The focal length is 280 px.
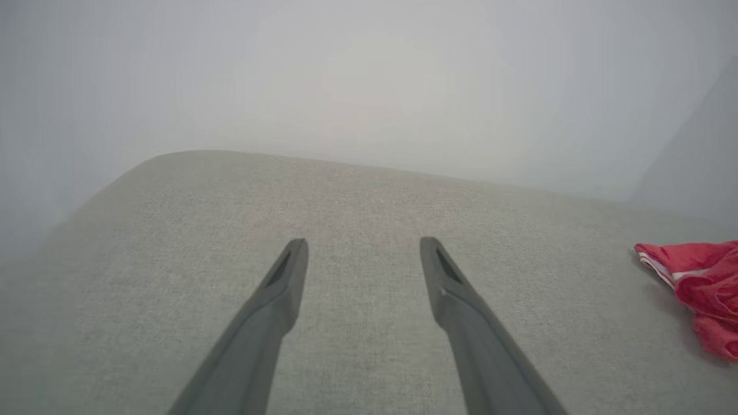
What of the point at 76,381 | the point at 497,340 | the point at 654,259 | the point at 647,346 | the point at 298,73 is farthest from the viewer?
the point at 298,73

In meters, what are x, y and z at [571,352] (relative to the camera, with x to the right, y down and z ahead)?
(0.153, 0.113, 0.206)

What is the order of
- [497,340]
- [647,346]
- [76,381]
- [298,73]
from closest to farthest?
1. [497,340]
2. [76,381]
3. [647,346]
4. [298,73]

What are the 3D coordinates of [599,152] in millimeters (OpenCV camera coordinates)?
(518, -107, 616)

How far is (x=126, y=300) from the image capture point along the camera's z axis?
0.201 meters

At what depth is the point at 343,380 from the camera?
176 mm

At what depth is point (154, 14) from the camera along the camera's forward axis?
1.406 feet

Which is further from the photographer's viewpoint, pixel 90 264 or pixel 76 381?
pixel 90 264

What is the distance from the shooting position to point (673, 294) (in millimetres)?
262

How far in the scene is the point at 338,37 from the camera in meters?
0.462

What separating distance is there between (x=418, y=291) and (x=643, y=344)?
186mm

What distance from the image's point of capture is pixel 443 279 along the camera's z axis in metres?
0.082

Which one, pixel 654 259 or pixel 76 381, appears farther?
pixel 654 259

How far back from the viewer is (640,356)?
20.8cm

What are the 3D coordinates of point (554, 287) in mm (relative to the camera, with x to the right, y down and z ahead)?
(170, 78, 252)

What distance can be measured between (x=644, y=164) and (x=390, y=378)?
812 millimetres

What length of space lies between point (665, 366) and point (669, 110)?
634mm

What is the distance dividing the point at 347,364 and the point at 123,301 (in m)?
0.168

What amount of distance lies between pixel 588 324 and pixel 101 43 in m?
0.752

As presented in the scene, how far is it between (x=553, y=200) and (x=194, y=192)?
0.453 metres

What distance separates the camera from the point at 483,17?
0.448 m

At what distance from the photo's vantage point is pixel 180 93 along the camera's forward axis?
1.648 ft
